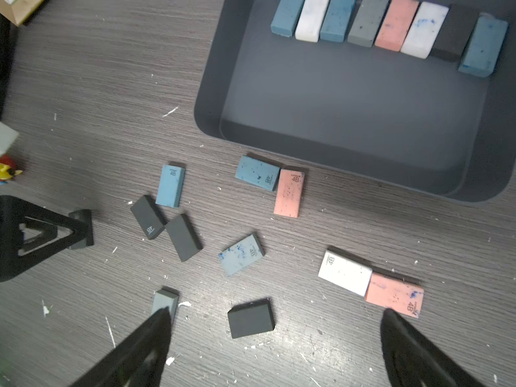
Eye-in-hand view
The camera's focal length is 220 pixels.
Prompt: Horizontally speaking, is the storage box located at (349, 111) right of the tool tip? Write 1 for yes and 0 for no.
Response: 1

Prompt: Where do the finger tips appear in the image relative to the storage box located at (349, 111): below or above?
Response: below

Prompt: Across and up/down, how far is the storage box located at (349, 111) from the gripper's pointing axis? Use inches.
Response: 2.6 inches to the right / 2.4 inches up

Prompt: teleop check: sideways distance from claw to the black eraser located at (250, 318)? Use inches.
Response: 1.3 inches to the left

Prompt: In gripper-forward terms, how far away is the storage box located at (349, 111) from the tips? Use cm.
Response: 17.1 centimeters

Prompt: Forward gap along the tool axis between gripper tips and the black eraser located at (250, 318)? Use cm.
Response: 8.1 centimeters

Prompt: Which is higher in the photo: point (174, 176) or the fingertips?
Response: point (174, 176)

